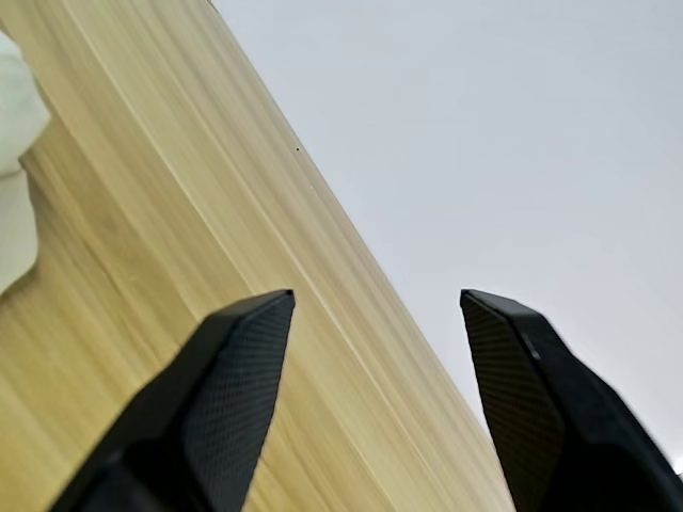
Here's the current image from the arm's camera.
**Depth estimate for the spot at pixel (306, 46), please. (Unit: inches)**
approx. 21.6 inches

**From the spot at pixel (254, 429), how far is the spot at pixel (432, 38)? (Unit: inches)**
approx. 25.0 inches

**Find the distance between the spot at pixel (470, 66) and the spot at pixel (382, 46). (Unit: inches)**
approx. 5.8 inches

**In this picture, how far from the camera is the spot at pixel (432, 38)? (Unit: inches)**
approx. 20.7 inches

